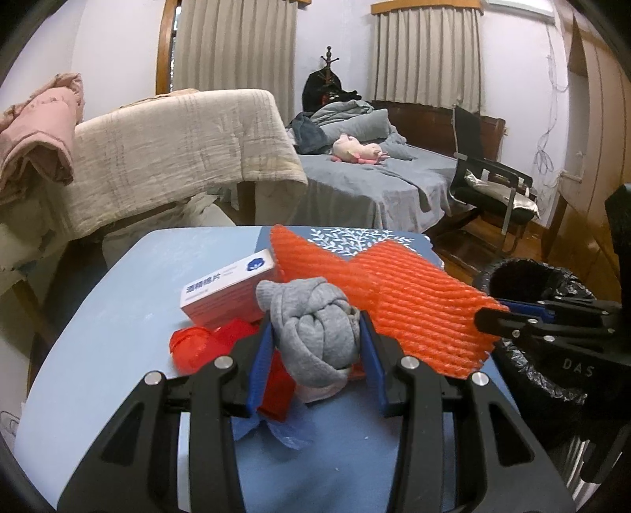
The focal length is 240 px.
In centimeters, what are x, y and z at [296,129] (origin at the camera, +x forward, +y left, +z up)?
(157.4, 14.8, 93.5)

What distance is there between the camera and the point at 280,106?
246.5cm

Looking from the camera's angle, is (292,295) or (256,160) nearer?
(292,295)

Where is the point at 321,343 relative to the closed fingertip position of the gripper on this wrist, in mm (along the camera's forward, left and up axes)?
(-33, -2, -1)

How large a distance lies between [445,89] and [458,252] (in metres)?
1.951

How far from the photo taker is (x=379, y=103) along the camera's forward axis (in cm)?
264.3

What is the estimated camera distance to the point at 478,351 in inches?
5.47

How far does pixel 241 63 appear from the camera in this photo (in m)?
1.880

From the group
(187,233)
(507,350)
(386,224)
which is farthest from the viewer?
(386,224)

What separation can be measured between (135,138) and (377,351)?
625mm

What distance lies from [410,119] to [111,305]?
3.121m

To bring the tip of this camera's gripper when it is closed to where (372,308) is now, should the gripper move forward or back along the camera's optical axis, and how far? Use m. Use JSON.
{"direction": "forward", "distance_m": 0.036}

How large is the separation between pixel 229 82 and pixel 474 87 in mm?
2590

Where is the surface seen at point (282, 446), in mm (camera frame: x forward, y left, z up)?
(144, 26, -144)

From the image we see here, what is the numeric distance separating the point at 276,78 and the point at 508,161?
272.7 cm

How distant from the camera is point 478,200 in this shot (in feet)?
3.616

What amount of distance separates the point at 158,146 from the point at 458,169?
1407mm

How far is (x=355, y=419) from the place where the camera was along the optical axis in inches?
6.55

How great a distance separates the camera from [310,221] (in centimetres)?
115.0

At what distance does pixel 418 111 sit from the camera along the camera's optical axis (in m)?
2.286

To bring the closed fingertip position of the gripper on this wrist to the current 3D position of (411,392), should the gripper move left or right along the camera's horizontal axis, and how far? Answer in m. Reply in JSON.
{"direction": "right", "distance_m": 0.029}

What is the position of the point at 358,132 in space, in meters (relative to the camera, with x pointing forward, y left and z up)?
(1.520, -0.290, 0.884)

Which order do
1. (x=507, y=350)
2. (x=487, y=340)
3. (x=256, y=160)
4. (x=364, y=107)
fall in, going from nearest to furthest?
(x=487, y=340) < (x=507, y=350) < (x=256, y=160) < (x=364, y=107)

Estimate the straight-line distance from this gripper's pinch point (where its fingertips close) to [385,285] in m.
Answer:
0.082

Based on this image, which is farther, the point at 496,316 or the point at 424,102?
the point at 424,102

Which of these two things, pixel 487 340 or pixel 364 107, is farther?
pixel 364 107

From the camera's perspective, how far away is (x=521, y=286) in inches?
13.69
